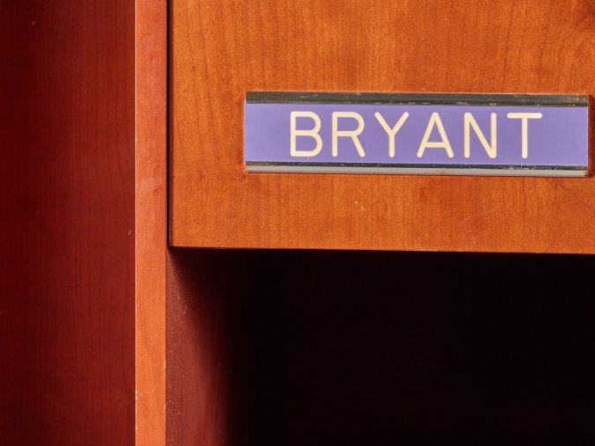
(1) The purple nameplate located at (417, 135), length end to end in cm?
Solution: 21.0 cm
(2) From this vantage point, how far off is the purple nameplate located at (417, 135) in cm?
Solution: 71.9 cm
